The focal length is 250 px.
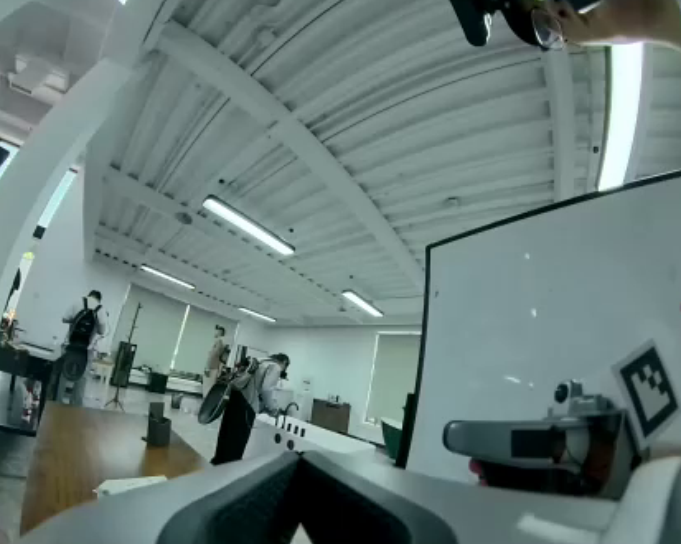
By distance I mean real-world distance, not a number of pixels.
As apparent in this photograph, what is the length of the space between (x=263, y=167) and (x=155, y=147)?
110.7cm

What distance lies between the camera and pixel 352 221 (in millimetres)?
2842

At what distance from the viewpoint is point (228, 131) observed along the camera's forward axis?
1921mm

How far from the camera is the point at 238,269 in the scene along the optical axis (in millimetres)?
4329

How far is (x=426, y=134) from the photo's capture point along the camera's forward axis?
1815mm

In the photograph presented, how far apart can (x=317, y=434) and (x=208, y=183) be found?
2.881 meters

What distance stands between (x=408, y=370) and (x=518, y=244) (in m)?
4.548

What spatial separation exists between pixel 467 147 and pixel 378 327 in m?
4.137

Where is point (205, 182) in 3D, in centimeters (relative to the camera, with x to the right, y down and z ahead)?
(-139.6, -102.5, 243.4)

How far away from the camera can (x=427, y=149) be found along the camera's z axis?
1924 millimetres

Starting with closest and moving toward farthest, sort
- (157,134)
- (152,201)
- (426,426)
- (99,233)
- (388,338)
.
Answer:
(426,426) < (157,134) < (152,201) < (99,233) < (388,338)

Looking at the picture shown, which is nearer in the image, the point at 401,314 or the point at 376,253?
the point at 376,253

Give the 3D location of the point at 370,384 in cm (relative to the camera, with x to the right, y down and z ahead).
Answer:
(67.4, 229.9, 485.3)

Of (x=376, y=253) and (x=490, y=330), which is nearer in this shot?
(x=490, y=330)

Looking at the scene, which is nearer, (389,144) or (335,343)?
(389,144)

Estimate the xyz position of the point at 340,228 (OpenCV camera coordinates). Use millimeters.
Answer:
(5, -508, 2962)

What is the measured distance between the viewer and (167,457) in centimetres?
57.2

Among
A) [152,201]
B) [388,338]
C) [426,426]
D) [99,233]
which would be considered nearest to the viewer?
[426,426]

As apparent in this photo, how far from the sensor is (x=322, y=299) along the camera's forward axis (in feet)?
15.138

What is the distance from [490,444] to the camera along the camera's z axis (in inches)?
5.56

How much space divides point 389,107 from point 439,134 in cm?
41.1

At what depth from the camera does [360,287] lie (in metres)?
4.330

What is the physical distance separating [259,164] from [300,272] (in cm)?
219.2
